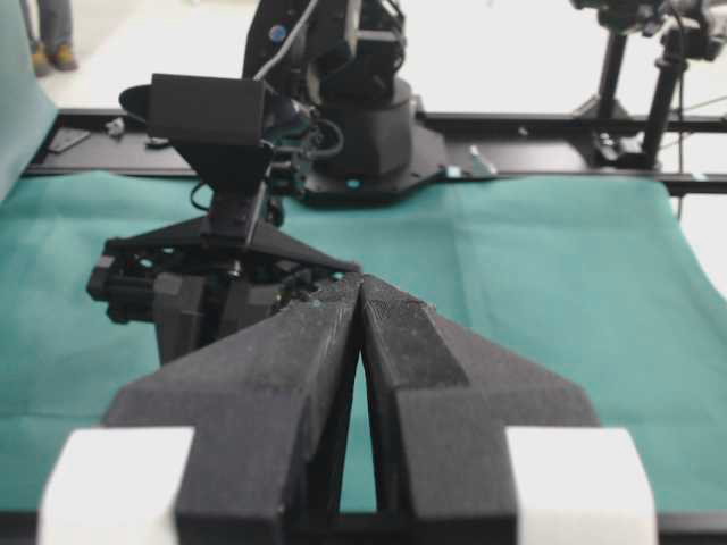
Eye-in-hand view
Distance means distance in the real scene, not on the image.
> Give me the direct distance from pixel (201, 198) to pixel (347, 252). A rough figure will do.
~150 millimeters
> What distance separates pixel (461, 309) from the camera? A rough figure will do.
~536 millimeters
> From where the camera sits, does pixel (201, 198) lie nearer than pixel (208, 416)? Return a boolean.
false
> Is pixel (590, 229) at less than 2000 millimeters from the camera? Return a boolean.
true
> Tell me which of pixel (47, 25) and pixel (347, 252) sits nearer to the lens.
pixel (347, 252)
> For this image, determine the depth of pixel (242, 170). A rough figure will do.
~332 millimeters
